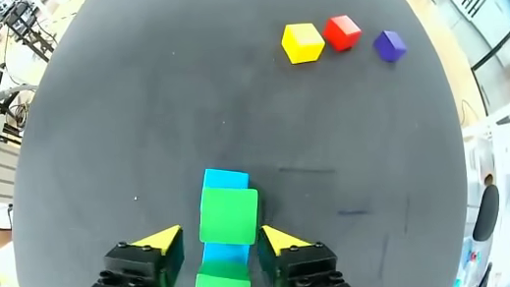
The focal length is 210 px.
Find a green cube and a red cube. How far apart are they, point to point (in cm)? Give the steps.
Green cube: at (229, 209), depth ≈ 10.6 cm
Red cube: at (341, 32), depth ≈ 17.1 cm
Difference across the image ≈ 20.0 cm
Depth difference = 17.1 - 10.6 = 6.5 cm
Total distance = sqrt(difference across the image^2 + depth difference^2) = sqrt(20.0^2 + 6.5^2) = 21.0 cm
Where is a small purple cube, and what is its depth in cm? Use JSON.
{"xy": [389, 43], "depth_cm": 16.8}
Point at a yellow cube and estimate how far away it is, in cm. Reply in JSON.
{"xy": [304, 43], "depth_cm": 16.2}
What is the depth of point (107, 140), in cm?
18.0
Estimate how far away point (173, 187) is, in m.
0.168
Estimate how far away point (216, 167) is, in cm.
17.1
